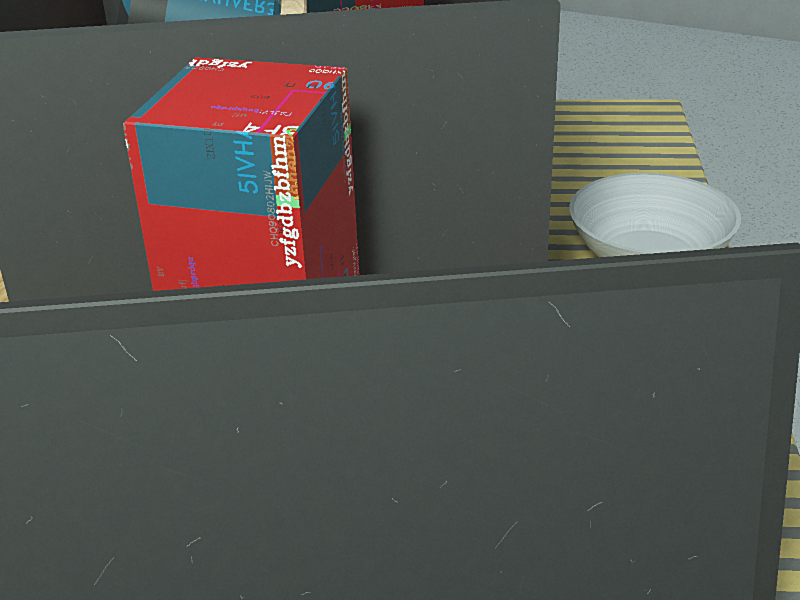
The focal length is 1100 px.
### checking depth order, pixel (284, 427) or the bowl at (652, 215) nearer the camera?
pixel (284, 427)

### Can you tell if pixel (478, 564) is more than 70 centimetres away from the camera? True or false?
False.

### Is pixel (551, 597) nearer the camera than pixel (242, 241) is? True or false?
True.

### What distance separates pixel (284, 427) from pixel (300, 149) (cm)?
13.7

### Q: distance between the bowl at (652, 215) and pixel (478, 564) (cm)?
45.2

